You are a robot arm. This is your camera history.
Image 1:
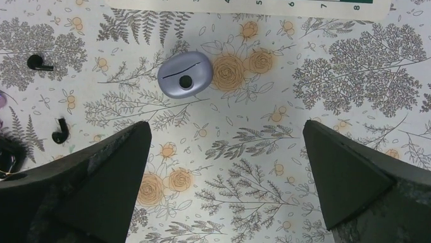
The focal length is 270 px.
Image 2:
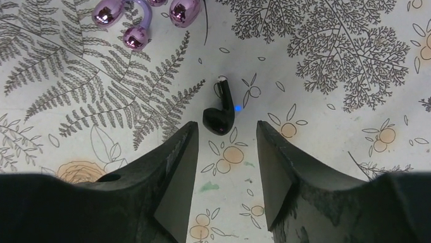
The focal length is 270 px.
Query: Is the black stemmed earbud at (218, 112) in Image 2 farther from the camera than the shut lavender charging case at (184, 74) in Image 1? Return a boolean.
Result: false
